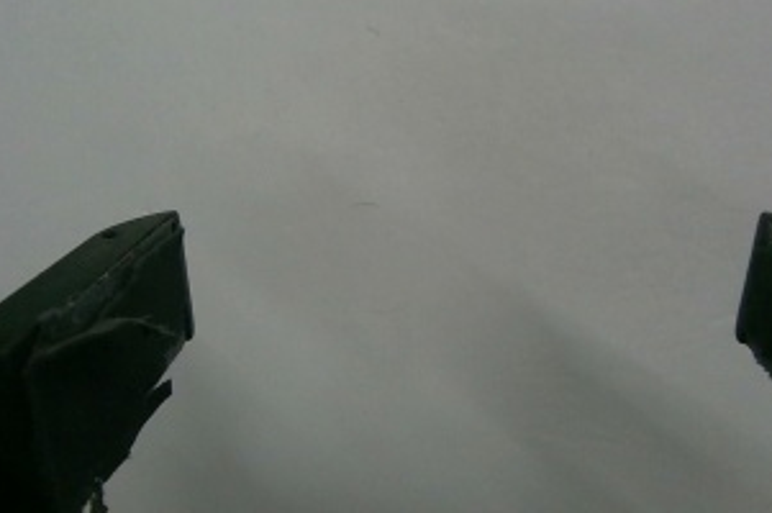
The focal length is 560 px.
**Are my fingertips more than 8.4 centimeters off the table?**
No

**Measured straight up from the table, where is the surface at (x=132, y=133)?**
0.0 centimeters

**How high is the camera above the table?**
14.6 centimeters

